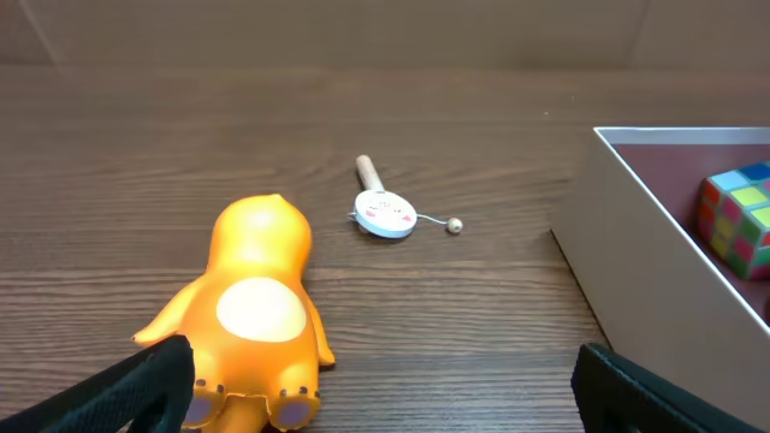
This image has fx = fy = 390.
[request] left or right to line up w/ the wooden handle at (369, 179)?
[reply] Left for the wooden handle at (369, 179).
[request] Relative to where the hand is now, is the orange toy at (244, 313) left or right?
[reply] Left for the orange toy at (244, 313).
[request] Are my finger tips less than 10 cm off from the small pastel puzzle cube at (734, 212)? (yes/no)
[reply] No.
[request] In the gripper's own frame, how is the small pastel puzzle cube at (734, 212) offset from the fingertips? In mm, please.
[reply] Move the gripper 236 mm right, 40 mm down and 168 mm forward.
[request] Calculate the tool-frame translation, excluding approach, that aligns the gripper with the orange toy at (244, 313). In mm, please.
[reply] In the tool frame, pointing the fingers straight at the orange toy at (244, 313) calls for a shift of 60 mm left and 38 mm down.
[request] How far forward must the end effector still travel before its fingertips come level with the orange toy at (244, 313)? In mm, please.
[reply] Approx. 60 mm.
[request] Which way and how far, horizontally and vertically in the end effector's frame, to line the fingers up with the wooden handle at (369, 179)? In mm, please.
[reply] In gripper coordinates, pointing the fingers straight at the wooden handle at (369, 179) calls for a shift of 15 mm left and 47 mm down.
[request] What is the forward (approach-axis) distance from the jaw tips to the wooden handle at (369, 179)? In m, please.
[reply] Looks like 0.24 m.
